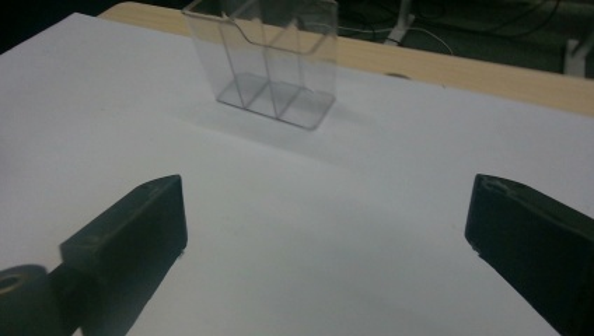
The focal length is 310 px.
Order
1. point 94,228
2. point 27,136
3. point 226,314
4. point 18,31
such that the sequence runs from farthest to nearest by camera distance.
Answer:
1. point 18,31
2. point 27,136
3. point 226,314
4. point 94,228

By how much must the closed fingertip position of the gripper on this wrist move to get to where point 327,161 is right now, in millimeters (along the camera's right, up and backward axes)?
(20, 14, -165)

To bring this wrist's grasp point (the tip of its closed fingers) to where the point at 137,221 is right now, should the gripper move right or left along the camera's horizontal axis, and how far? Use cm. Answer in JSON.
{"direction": "left", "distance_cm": 4.5}

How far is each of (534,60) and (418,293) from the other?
1.624 meters

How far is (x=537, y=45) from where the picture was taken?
55.94 inches

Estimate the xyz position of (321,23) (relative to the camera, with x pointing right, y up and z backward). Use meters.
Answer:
(0.024, 0.136, -0.283)

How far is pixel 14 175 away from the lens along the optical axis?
30.3cm

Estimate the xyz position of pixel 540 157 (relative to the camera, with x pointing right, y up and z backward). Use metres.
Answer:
(0.210, 0.009, -0.259)

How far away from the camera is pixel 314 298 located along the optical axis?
20.6 cm

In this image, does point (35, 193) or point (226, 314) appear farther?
point (35, 193)

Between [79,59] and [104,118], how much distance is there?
0.512ft

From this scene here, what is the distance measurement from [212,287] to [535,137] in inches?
11.96

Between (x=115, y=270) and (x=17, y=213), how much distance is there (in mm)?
301

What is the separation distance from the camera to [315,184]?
0.264m

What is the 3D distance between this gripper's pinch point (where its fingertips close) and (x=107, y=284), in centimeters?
7.2

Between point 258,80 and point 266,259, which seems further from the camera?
point 258,80

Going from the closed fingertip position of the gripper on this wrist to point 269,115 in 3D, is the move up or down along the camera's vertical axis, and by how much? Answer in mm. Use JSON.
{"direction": "up", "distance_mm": 64}

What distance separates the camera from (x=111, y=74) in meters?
0.399

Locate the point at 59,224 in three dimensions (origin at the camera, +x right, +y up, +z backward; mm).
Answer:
(-204, -49, -261)

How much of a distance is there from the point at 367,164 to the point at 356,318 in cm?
12.8

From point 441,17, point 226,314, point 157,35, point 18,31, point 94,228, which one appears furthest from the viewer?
point 441,17

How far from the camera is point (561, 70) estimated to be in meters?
1.303

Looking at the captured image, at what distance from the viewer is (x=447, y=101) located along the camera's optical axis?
0.311 m

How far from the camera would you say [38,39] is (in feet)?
1.556

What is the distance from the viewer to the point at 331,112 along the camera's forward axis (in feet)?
1.038

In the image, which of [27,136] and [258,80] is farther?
[27,136]
